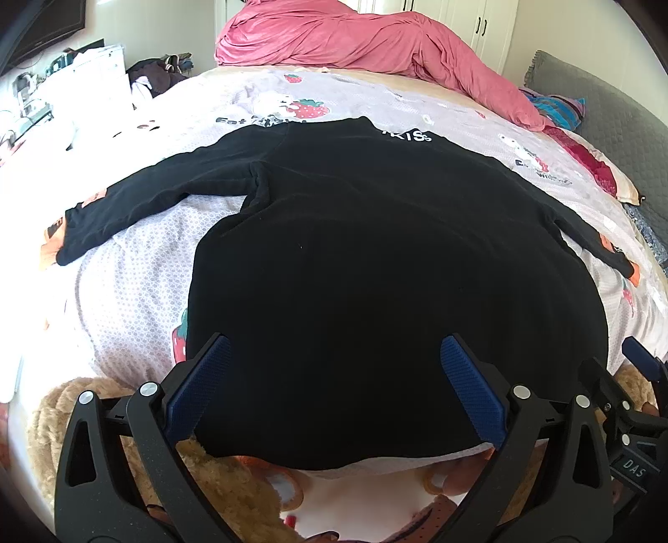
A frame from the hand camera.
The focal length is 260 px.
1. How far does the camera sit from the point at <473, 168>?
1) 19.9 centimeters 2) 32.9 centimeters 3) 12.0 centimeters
2) 32.9 centimeters
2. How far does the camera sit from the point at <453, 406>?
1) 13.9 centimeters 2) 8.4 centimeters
1) 13.9 centimeters
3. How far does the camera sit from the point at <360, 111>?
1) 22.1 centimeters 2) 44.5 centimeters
2) 44.5 centimeters
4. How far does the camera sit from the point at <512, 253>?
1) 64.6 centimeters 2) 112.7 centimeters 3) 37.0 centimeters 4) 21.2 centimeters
4) 21.2 centimeters
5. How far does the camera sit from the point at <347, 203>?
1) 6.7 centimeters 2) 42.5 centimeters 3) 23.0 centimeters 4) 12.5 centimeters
3) 23.0 centimeters
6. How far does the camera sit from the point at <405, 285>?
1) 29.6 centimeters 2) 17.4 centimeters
2) 17.4 centimeters
